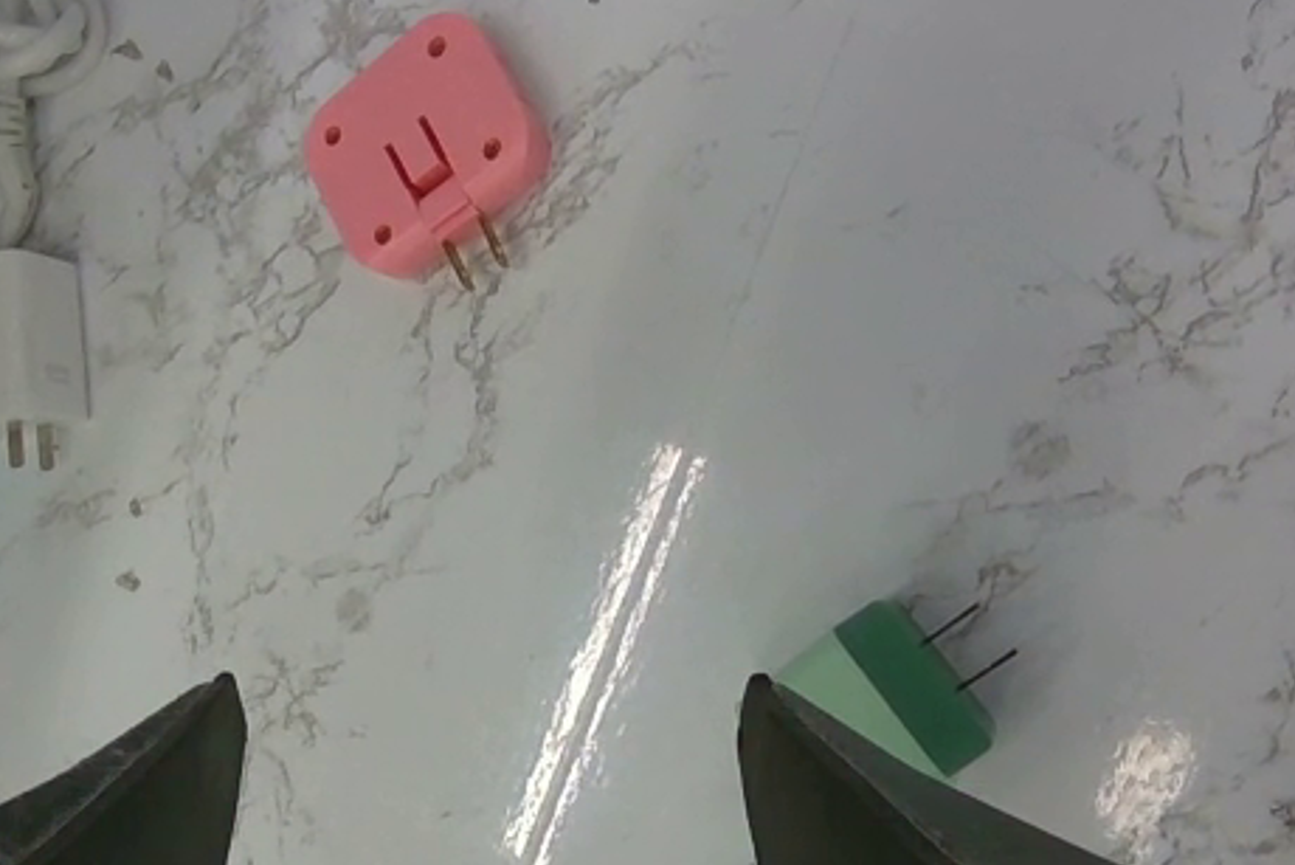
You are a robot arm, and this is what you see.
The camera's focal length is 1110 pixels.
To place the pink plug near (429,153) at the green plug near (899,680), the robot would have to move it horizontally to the right in the image.
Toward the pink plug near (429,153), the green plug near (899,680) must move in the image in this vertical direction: up.
